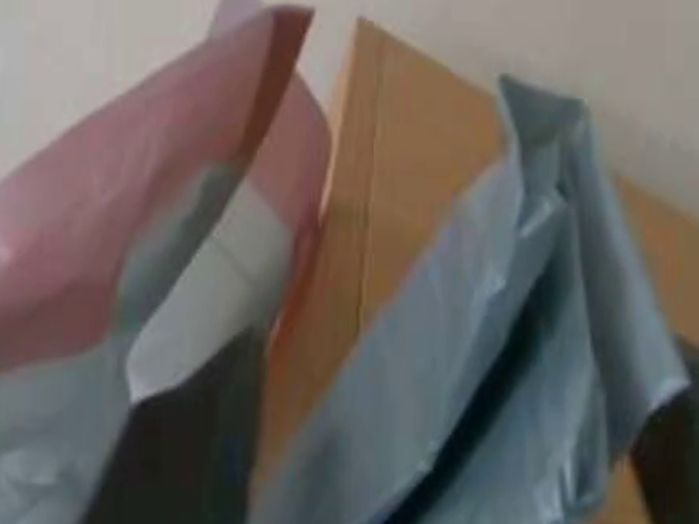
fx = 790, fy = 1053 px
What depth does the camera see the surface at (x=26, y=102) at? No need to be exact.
41 cm

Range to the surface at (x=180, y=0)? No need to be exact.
38 cm

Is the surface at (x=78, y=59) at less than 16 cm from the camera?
No

